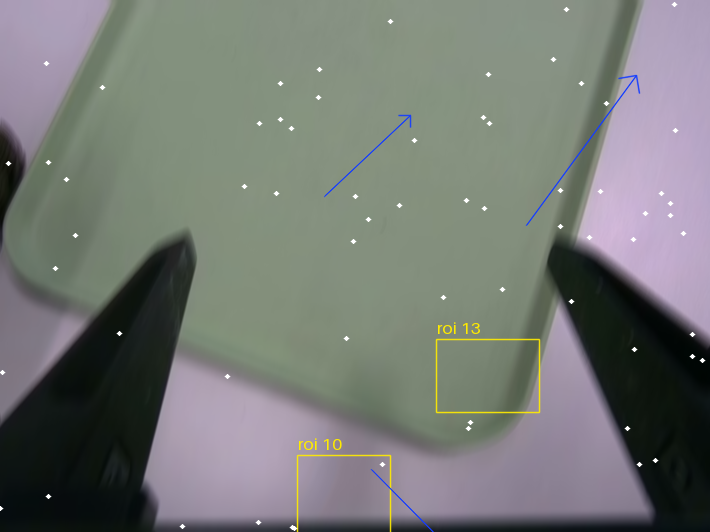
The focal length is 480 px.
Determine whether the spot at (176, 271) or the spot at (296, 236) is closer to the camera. spot at (176, 271)
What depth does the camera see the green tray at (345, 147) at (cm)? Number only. 24.8
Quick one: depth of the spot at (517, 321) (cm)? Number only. 22.8
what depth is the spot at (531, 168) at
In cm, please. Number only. 24.3
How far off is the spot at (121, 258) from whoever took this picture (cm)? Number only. 24.0
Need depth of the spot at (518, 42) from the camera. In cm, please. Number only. 25.7
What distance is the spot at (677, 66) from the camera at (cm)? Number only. 25.3
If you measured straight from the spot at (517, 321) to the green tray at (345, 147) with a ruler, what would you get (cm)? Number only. 12.2
